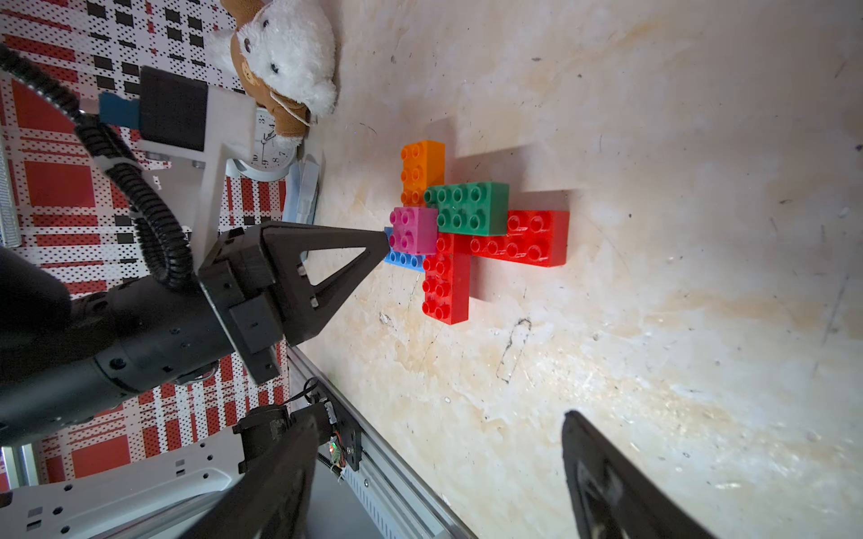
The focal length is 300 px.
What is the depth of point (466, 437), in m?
0.276
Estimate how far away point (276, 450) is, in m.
0.081
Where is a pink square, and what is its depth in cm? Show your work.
Location: (412, 231)
Endpoints: (393, 231), (438, 231)
Apparent span = 438 − 393 = 45 px
Actual span ≈ 3.5 cm
Depth = focal length × actual span ÷ apparent span = 300 × 3.5 ÷ 45 = 23.3 cm
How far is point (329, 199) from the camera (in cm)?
48.2
